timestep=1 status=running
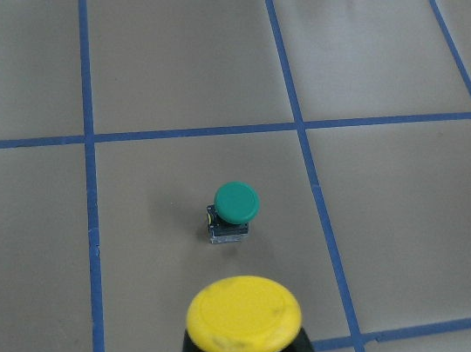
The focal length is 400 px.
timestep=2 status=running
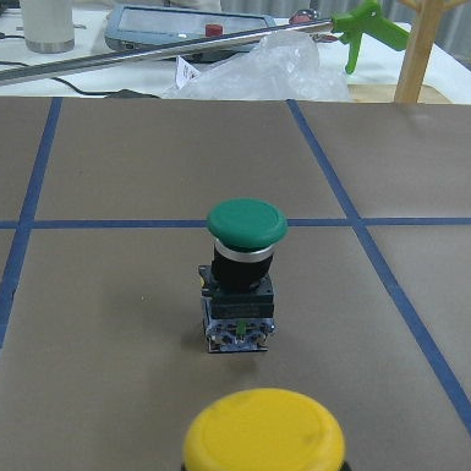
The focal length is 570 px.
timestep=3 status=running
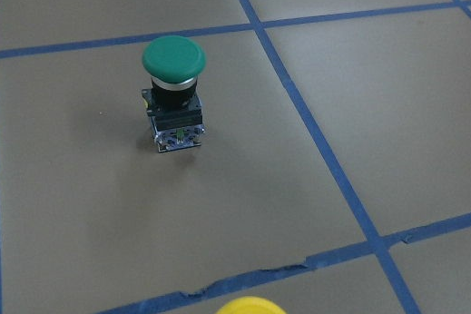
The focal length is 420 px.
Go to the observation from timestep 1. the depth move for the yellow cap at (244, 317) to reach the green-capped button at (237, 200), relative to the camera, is farther
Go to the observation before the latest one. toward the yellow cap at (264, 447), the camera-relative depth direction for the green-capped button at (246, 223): closer
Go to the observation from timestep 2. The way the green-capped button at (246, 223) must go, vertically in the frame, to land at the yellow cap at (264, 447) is down.
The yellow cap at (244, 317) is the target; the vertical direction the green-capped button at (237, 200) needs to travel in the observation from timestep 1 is down.
